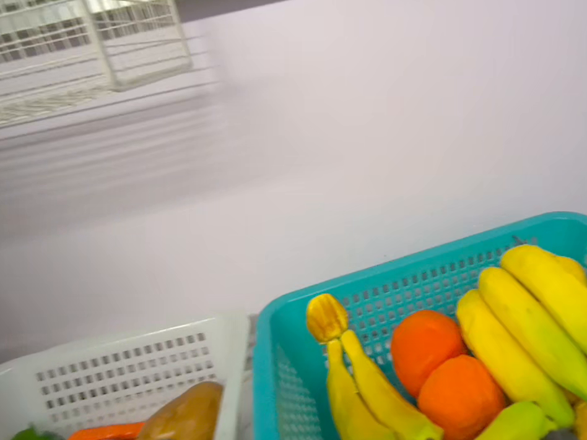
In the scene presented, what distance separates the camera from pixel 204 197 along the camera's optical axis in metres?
0.470

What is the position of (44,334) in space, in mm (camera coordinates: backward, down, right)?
(-545, 127, -287)

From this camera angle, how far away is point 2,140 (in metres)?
0.461

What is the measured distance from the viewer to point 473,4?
1.233ft

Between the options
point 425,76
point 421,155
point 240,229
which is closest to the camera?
point 425,76

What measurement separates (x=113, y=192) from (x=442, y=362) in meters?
0.370

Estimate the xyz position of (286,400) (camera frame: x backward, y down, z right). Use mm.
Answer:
(-324, 129, -3)

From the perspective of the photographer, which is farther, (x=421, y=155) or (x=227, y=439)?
(x=421, y=155)

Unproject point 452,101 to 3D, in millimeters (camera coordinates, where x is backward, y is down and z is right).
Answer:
(-410, -115, 165)

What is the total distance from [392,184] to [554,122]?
0.604 feet

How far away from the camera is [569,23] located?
374 millimetres

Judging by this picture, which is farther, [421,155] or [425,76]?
[421,155]

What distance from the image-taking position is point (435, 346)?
1.161ft

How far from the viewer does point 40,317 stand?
0.538 m

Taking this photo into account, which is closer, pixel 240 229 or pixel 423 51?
pixel 423 51

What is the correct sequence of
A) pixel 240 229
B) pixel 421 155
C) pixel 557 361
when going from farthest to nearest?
1. pixel 240 229
2. pixel 421 155
3. pixel 557 361

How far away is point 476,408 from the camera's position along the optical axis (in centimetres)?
29.5

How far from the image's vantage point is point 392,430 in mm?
298

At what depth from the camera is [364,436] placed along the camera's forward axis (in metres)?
0.305

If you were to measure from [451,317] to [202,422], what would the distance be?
25.3 cm

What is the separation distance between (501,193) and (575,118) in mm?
106

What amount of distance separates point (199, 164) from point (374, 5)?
231 mm

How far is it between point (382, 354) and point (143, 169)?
0.305m
